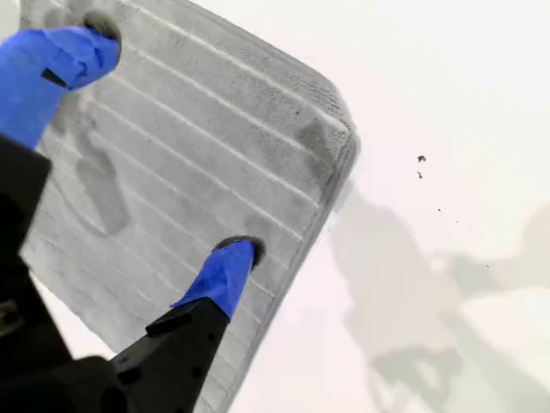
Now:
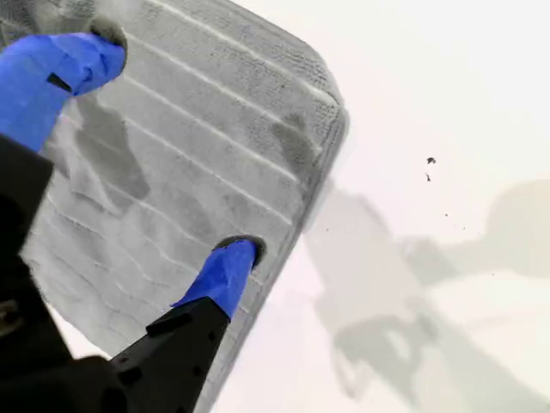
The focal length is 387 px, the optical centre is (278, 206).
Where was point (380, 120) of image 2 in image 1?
[387, 145]
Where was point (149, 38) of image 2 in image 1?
[176, 66]
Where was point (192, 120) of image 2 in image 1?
[213, 141]
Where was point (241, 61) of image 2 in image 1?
[260, 89]
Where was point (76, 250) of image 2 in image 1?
[98, 260]
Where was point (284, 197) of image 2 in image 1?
[297, 214]
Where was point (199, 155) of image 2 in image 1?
[219, 173]
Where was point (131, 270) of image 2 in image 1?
[150, 280]
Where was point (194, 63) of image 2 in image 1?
[217, 89]
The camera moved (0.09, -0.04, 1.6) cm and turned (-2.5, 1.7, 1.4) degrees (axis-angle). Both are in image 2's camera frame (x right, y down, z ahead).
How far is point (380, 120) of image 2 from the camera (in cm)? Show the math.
In image 1: (387, 145)
Lens distortion: small
With the camera's turn undone = (387, 145) rotated by (2.5, -1.7, -1.4) degrees = (374, 126)
Disparity in x = 374 − 380 = -6 px, too small to triangulate
Depth by eye ≈ 19.5 cm
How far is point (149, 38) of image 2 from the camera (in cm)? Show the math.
In image 1: (176, 66)
Lens distortion: small
With the camera's turn undone = (176, 66) rotated by (2.5, -1.7, -1.4) degrees = (158, 48)
Disparity in y = 48 − 38 = 10 px
Pixels from centre = 48 − 206 = -158 px
Depth = (focal length × move down − pixels from centre × move ahead) / disparity = (387 × (-0.04) − (-158) × 1.6) / 10 = (-15.48 − (-252.8)) / 10 = 237.32 / 10 = 23.7 cm
